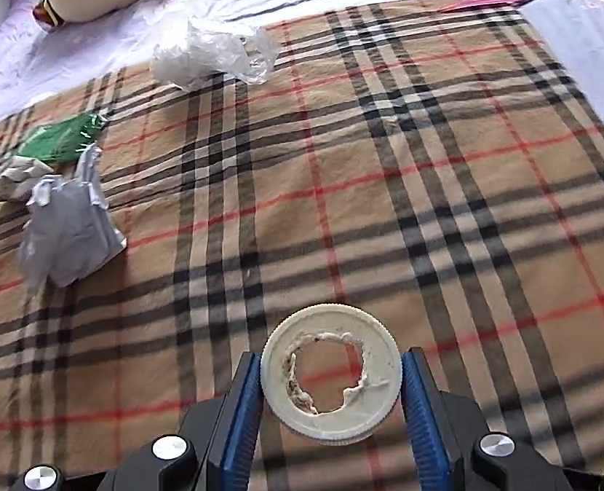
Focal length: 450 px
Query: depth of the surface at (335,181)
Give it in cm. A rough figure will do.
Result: About 21 centimeters
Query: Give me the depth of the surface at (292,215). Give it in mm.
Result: About 203 millimeters
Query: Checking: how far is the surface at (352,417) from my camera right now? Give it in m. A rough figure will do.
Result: About 0.11 meters
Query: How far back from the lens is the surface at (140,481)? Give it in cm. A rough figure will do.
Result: About 7 centimeters
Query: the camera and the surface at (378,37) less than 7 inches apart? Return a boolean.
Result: False
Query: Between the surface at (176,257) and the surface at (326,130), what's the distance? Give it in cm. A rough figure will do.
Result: About 10 centimeters
